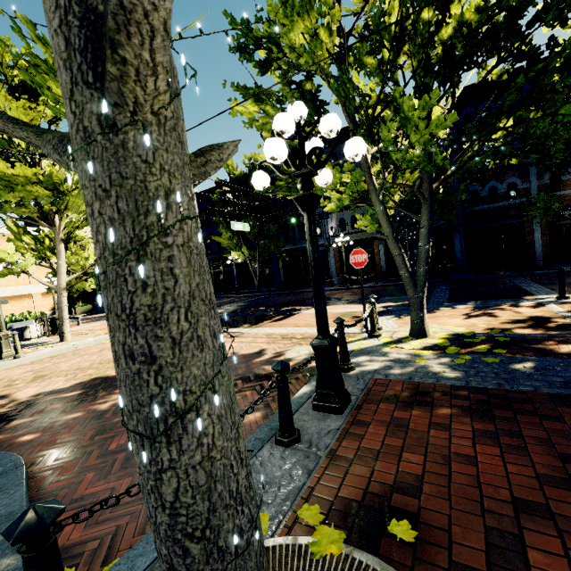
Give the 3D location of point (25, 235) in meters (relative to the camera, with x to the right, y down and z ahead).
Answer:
(-9.80, -1.87, 10.76)

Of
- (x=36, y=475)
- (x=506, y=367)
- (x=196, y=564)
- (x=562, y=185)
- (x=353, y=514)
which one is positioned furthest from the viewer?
(x=562, y=185)

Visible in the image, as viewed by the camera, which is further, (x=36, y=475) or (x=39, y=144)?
(x=36, y=475)

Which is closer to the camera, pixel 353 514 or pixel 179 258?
pixel 179 258

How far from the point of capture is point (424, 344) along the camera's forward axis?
5.43m

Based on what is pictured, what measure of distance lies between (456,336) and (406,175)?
149 inches

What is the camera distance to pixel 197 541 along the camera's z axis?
76 centimetres

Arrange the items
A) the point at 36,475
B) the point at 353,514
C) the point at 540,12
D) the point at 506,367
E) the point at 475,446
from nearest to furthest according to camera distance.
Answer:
the point at 353,514
the point at 475,446
the point at 36,475
the point at 506,367
the point at 540,12

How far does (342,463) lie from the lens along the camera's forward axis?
2576 millimetres

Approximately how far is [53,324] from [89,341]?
16.3 ft

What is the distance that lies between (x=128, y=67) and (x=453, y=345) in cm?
588

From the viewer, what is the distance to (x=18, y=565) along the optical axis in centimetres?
194

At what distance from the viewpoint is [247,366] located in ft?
19.6

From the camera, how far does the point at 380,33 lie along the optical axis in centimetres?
458

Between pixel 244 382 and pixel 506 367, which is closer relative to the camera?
pixel 506 367

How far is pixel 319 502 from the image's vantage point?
218 centimetres

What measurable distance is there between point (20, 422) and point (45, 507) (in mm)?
4800

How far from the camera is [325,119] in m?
3.11

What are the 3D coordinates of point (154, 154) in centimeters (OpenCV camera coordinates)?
(-34, -34, 74)

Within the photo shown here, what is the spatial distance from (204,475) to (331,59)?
609cm

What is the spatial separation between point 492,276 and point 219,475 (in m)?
18.2

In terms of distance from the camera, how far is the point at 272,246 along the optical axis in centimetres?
2239

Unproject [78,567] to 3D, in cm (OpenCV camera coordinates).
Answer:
(-147, 201, 203)
